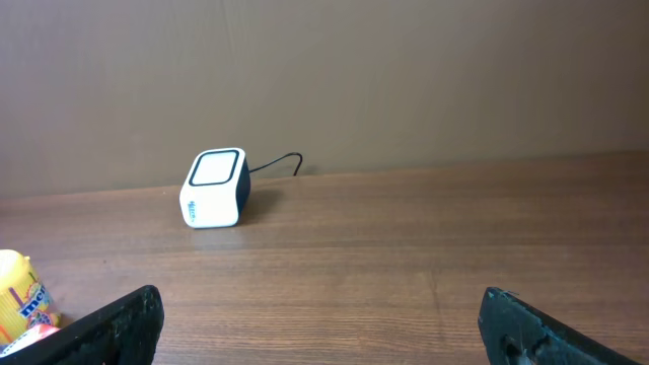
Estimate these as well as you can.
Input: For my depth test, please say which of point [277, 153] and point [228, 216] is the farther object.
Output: That's point [277, 153].
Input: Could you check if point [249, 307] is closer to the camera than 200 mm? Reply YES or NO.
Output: NO
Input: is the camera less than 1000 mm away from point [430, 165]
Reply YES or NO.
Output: YES
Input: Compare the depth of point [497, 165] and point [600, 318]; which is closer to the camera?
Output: It looks like point [600, 318] is nearer.
